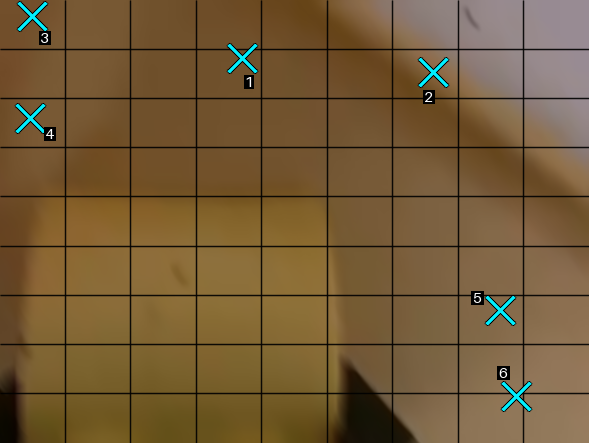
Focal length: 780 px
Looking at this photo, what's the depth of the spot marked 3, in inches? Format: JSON {"estimate_in": 3.2}
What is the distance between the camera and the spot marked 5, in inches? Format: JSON {"estimate_in": 4.0}
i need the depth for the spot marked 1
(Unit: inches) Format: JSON {"estimate_in": 3.4}
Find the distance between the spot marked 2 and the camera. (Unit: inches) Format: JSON {"estimate_in": 3.5}
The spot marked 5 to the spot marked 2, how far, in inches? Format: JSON {"estimate_in": 1.3}
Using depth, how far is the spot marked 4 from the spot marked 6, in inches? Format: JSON {"estimate_in": 2.8}
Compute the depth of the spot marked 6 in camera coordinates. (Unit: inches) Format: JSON {"estimate_in": 4.2}
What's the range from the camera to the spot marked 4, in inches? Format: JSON {"estimate_in": 3.4}
